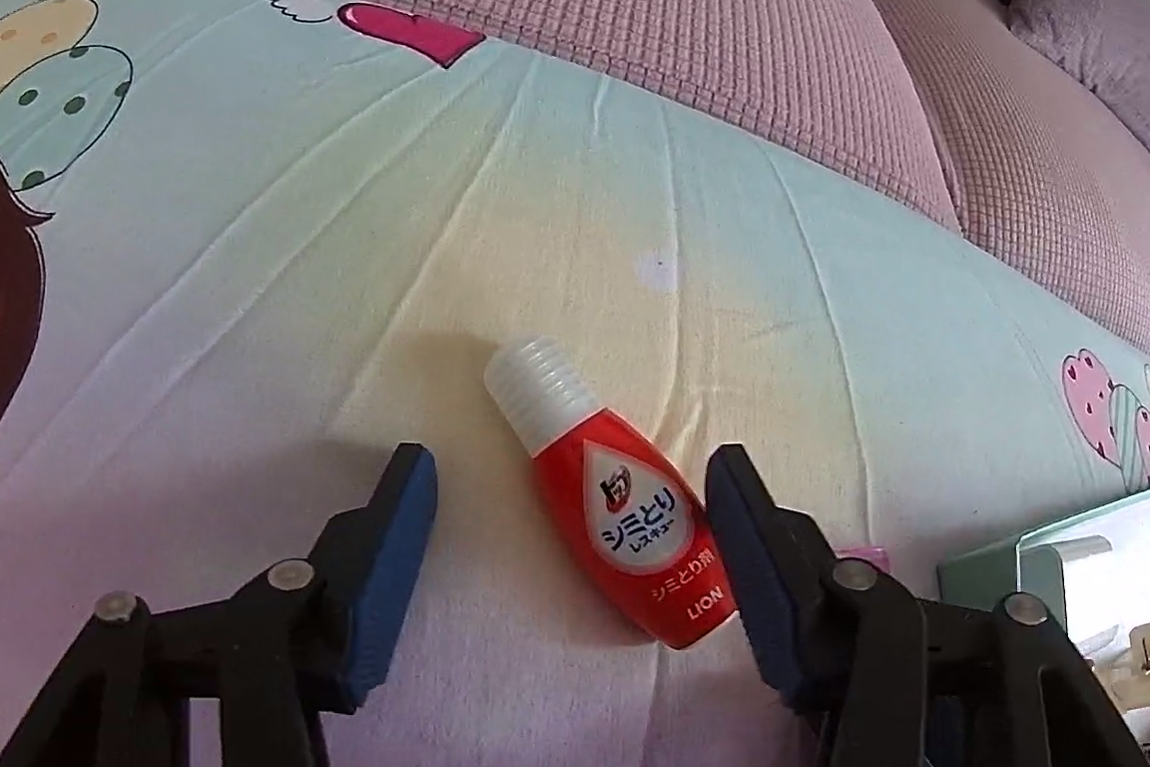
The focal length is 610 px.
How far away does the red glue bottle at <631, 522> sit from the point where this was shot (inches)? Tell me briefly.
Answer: From the lens, the red glue bottle at <631, 522> is about 4.5in away.
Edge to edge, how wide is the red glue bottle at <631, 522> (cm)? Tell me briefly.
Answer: The red glue bottle at <631, 522> has a width of 2.6cm.
